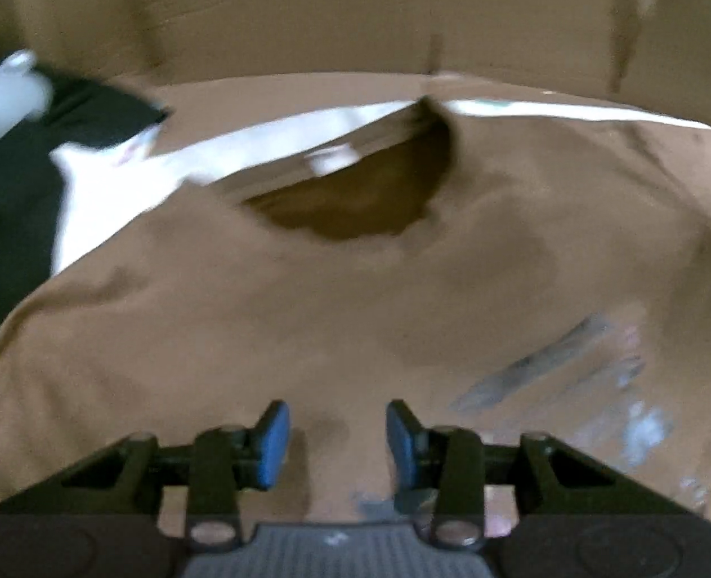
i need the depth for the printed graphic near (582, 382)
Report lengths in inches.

7.2

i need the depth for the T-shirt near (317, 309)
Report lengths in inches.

8.3

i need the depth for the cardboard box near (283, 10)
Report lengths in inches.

14.0

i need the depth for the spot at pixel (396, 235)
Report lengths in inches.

9.2

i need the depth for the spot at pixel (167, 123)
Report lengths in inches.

13.9

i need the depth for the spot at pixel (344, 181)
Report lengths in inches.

10.2

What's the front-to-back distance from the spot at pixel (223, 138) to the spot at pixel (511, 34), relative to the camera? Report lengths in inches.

1.9

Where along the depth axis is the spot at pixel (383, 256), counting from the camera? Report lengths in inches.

8.9

